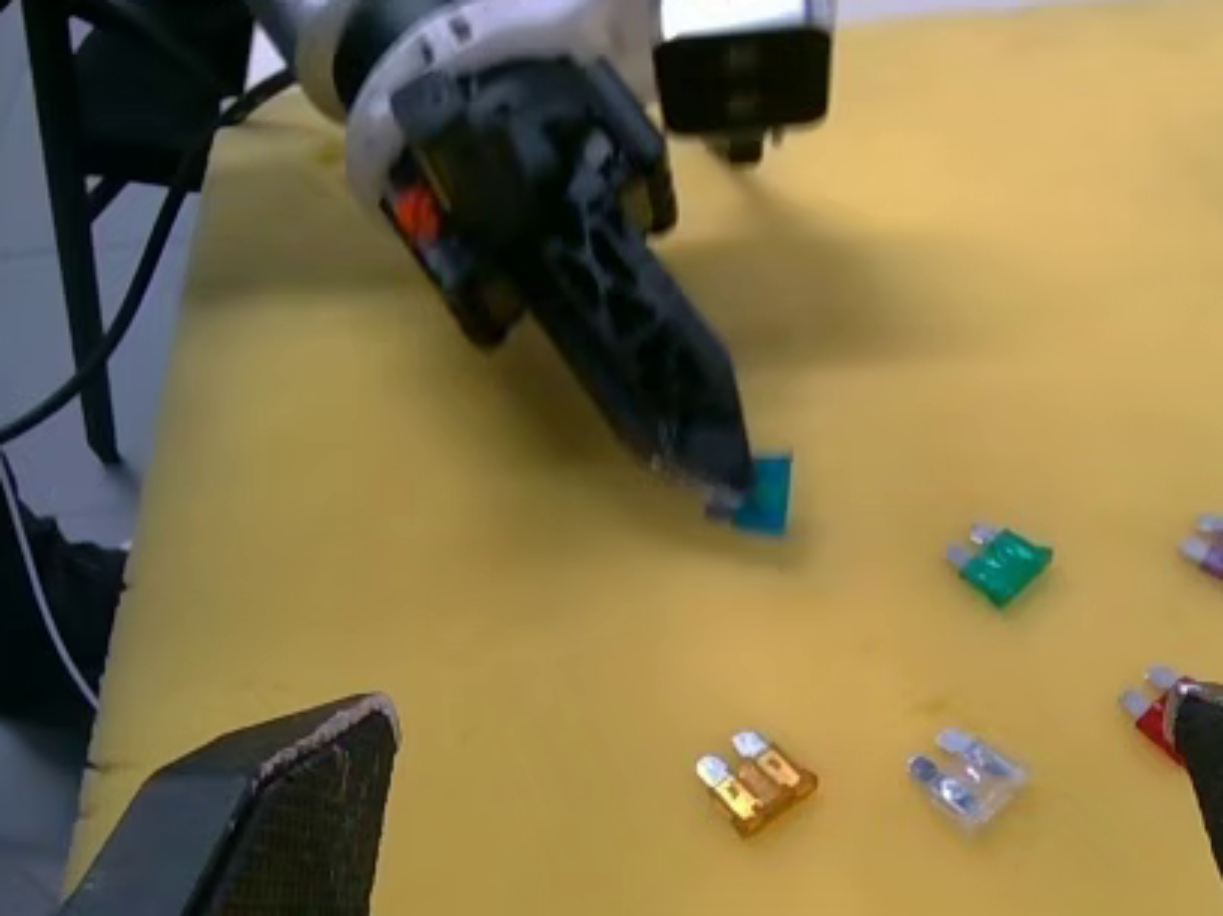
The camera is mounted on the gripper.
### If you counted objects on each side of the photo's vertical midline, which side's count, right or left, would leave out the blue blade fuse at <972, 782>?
Left.

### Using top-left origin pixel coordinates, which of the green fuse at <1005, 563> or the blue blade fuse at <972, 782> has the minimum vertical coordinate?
The green fuse.

